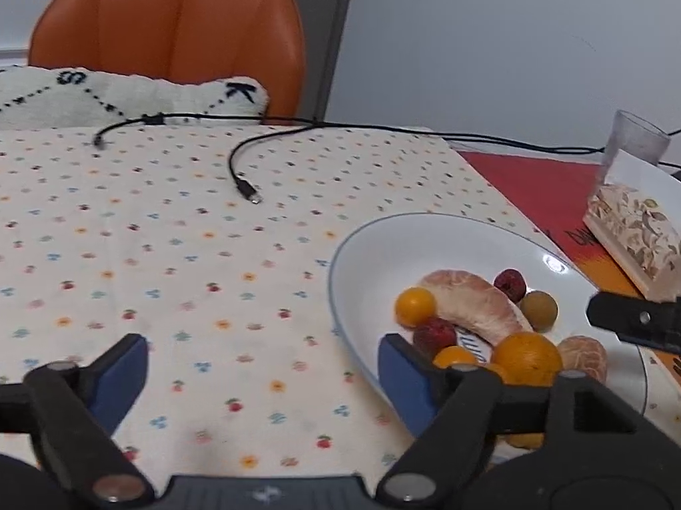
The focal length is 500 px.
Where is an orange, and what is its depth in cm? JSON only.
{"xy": [416, 304], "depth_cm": 27.7}
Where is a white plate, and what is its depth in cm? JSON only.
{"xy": [390, 253], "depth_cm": 31.4}
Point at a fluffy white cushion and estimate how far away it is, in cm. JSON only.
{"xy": [24, 97], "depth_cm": 69.7}
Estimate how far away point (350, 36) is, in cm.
169.4
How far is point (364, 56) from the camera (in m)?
1.614
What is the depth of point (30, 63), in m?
0.750
